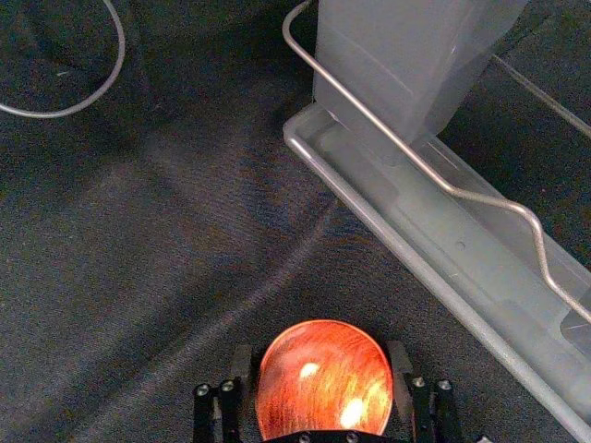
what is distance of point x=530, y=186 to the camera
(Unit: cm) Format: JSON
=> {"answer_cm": 22}
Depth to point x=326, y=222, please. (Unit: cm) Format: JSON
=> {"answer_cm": 21}
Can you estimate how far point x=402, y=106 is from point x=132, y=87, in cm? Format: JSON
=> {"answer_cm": 18}
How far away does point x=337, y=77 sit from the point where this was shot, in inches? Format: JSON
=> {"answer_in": 7}
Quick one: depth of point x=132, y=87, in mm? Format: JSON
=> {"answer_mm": 240}
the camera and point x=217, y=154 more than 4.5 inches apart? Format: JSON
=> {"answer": true}
